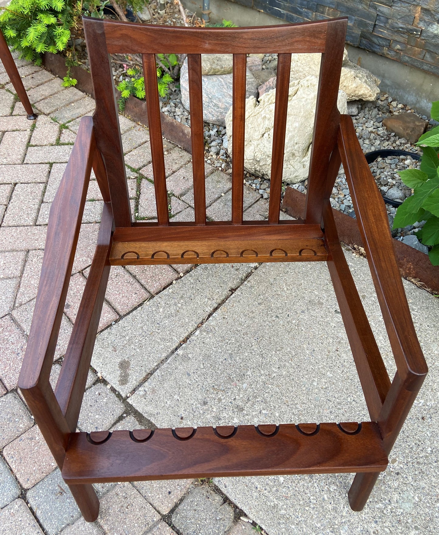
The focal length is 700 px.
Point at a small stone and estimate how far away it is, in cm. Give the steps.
Location: (406, 125)
Opposite edges: (383, 121), (424, 130)
Size in pixels = √((424 - 383)² + (130 - 121)²) = 42 px
True size ≈ 14.7 cm
Depth = focal length × true size / size in pixels = 700 × 14.7 / 42 = 245.0 cm
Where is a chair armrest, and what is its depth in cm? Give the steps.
Location: (381, 258)
Opposite edges: (342, 115), (417, 389)
Size in pixels = √((417 - 342)² + (389 - 115)²) = 284 px
True size ≈ 55.7 cm
Depth = focal length × true size / size in pixels = 700 × 55.7 / 284 = 137.3 cm
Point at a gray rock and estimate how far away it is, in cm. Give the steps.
Location: (215, 93)
Opposite edges: (181, 93), (257, 94)
Size in pixels = √((257 - 181)² + (94 - 93)²) = 76 px
True size ≈ 27.4 cm
Depth = focal length × true size / size in pixels = 700 × 27.4 / 76 = 252.4 cm
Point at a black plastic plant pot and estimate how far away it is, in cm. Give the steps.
Location: (387, 155)
Opposite edges: (389, 149), (394, 207)
Size in pixels = √((394 - 389)² + (207 - 149)²) = 58 px
True size ≈ 19.4 cm
Depth = focal length × true size / size in pixels = 700 × 19.4 / 58 = 234.1 cm
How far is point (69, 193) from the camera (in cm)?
143.2
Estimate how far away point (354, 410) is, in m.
1.69
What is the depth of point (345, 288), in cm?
157.1
